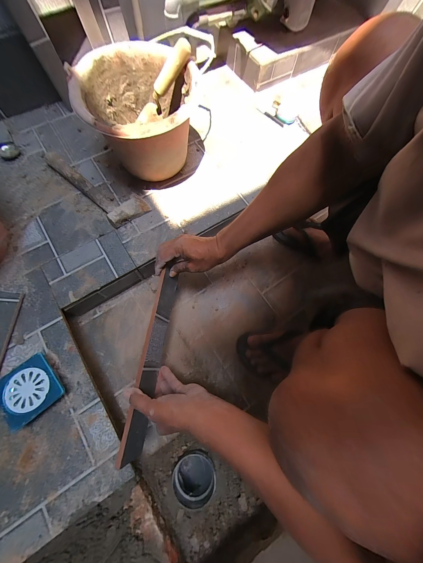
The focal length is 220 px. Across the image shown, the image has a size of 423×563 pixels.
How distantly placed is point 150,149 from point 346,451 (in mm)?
579

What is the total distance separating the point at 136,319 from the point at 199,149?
54.5 cm

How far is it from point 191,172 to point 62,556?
2.877 feet

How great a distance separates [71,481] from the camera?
40.5cm

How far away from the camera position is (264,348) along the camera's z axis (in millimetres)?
543

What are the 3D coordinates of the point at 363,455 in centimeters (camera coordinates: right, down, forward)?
(9.3, 10.7, 13.4)

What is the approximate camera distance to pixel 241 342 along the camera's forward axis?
1.830 feet

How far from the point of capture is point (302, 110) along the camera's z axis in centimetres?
93.8

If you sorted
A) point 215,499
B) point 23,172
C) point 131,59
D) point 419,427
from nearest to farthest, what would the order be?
point 419,427, point 215,499, point 131,59, point 23,172

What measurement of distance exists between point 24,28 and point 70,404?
3.042 feet

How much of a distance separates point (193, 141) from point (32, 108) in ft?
1.727

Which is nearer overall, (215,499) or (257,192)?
(215,499)

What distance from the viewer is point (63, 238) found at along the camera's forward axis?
56.4cm

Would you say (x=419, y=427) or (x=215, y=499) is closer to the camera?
(x=419, y=427)

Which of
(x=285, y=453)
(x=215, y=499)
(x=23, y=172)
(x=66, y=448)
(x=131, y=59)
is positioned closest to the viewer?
(x=285, y=453)

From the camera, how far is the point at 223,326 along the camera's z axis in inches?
23.45

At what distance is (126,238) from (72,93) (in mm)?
315

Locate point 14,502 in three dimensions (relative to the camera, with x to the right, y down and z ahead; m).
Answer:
(-0.355, 0.398, 0.393)

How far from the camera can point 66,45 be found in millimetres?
670

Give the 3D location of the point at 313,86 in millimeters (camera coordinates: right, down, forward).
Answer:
(417, -799, 895)

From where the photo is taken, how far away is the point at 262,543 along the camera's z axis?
1.340 feet

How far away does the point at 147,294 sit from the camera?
60.7 centimetres

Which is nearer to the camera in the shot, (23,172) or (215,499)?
(215,499)
